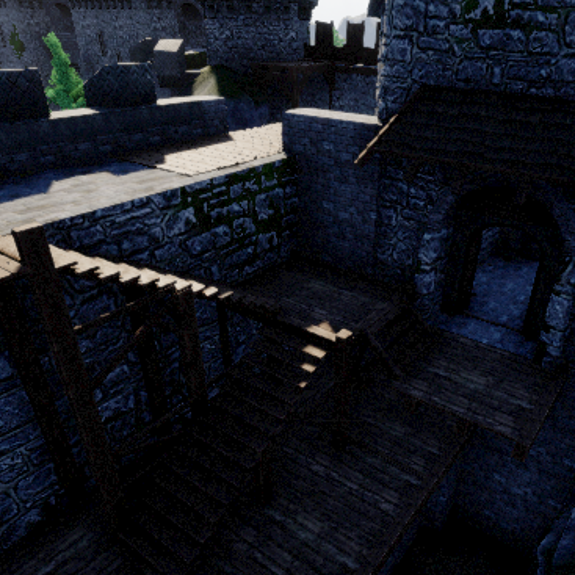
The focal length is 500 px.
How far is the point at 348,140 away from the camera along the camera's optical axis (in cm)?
1256

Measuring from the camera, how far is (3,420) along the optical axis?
9.34m

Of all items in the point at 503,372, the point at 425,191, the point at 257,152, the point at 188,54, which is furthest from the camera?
the point at 188,54

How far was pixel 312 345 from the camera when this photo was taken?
35.9 ft

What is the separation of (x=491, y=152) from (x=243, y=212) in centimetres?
587

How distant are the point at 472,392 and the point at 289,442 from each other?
4729 millimetres

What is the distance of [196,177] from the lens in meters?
11.8

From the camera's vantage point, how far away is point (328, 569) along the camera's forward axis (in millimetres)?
9165

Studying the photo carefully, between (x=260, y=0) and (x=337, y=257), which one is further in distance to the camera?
(x=260, y=0)

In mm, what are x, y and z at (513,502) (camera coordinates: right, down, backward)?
(6325, 6000, -12983)

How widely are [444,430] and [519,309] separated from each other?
4.02 metres

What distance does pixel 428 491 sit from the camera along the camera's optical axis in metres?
10.7

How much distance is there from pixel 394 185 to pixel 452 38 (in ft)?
10.6

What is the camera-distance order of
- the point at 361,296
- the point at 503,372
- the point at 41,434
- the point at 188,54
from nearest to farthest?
the point at 41,434 → the point at 503,372 → the point at 361,296 → the point at 188,54

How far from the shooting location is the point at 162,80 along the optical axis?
99.0 ft

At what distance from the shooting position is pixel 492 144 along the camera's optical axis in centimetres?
990

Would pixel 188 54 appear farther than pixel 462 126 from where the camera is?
Yes

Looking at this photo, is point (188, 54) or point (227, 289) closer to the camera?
point (227, 289)

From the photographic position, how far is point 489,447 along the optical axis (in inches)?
507

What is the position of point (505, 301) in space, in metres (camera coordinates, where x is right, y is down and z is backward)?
(6.26, 0.42, -13.89)

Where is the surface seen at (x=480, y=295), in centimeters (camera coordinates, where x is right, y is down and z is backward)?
(567, 25, -1427)

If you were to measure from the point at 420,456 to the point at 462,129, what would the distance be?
7.48 m

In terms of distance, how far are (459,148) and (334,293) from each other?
14.8ft
